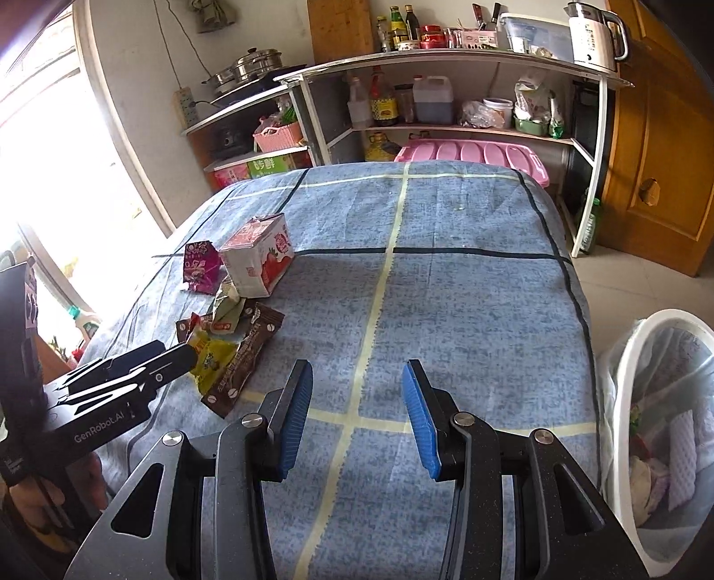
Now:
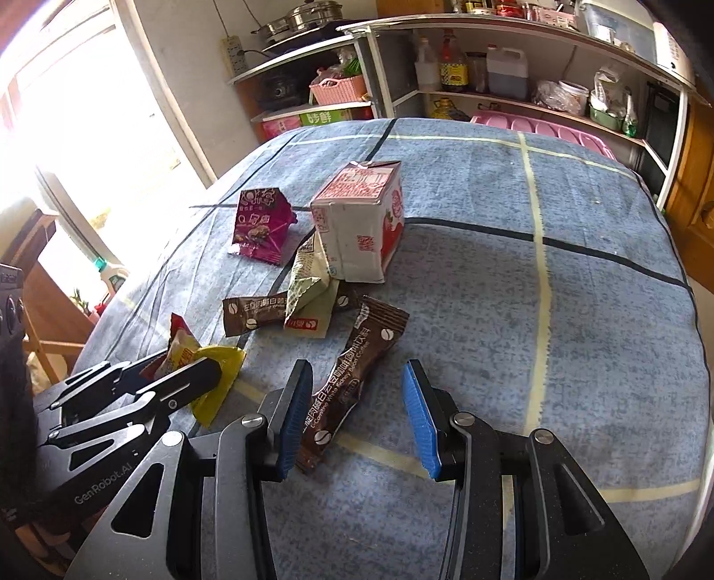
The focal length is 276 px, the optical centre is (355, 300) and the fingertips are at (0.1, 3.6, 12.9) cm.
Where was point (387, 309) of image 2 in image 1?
[270, 311]
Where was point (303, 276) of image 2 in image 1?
[220, 297]
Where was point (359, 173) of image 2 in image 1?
[252, 227]
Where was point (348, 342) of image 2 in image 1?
[246, 333]
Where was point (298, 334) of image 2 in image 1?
[219, 334]
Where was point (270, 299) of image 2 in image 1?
[205, 316]
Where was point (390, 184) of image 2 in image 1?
[268, 231]
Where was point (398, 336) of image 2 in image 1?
[277, 328]
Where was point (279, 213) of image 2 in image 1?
[211, 258]
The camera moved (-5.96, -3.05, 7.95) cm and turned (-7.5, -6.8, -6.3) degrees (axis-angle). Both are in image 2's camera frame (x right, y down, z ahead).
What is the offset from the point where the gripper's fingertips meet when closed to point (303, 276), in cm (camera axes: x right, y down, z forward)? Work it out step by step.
Match in image 1: (220, 297)
Lens distortion: too large to triangulate
Depth by eye ≈ 15.3 cm
Right of the camera = (x − centre x) × depth / focal length = (303 − 355) × 15.3 / 276 = -2.9 cm
Down from the camera = (y − centre y) × depth / focal length = (276 − 300) × 15.3 / 276 = -1.3 cm
From the fingertips = (right, down, depth) − fingertips = (-2.9, -1.3, 15.3) − (0.1, 3.6, 12.9) = (-3.0, -4.9, 2.4) cm
Would the fingertips close on that exact spot? no
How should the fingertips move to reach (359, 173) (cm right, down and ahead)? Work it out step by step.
Match in image 1: (252, 227)
Lens distortion: too large to triangulate
Depth by eye ≈ 15.1 cm
Right of the camera ≈ 0.3 cm
Down from the camera ≈ -7.5 cm
From the fingertips = (right, down, depth) − fingertips = (0.3, -7.5, 15.1) − (0.1, 3.6, 12.9) = (0.2, -11.1, 2.2) cm
Would the fingertips close on that exact spot? no
